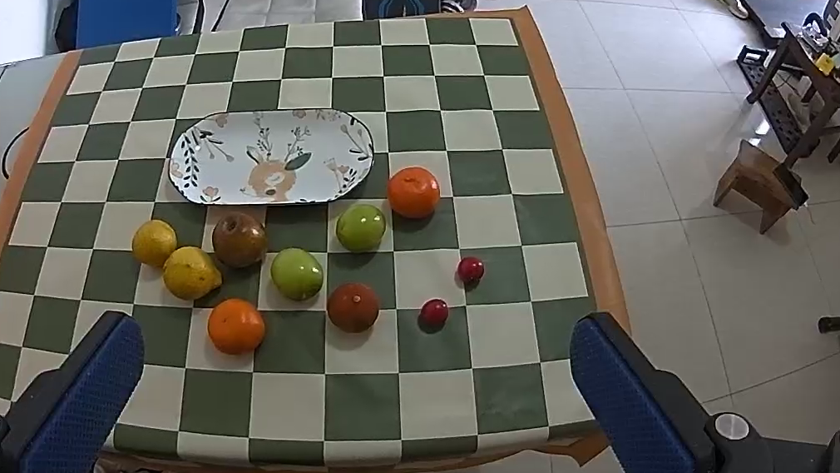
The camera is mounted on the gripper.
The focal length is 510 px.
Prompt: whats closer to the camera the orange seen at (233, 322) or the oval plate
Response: the orange

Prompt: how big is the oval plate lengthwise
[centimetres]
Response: 27.4 centimeters

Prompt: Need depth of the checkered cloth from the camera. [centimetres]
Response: 75.6 centimeters

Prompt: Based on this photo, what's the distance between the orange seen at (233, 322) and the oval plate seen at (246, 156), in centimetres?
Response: 25.0 centimeters

